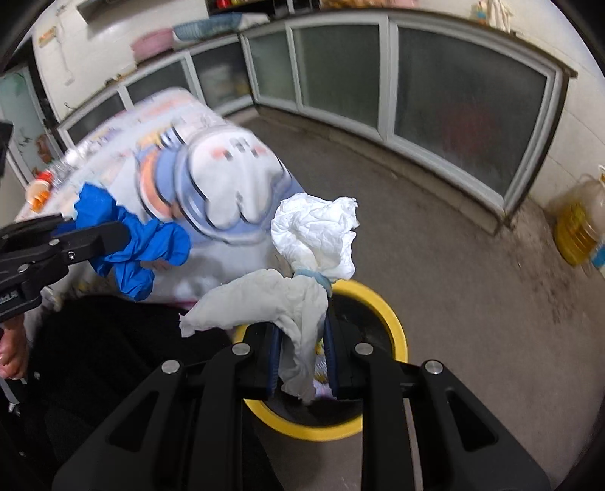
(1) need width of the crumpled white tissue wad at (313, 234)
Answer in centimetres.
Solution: Looks like 5.0 cm.
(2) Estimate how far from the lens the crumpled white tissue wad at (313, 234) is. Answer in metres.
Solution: The depth is 0.130 m.
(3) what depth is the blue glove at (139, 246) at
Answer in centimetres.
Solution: Its depth is about 11.3 cm.
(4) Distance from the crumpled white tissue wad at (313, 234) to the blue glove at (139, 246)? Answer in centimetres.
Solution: Around 10.4 cm.
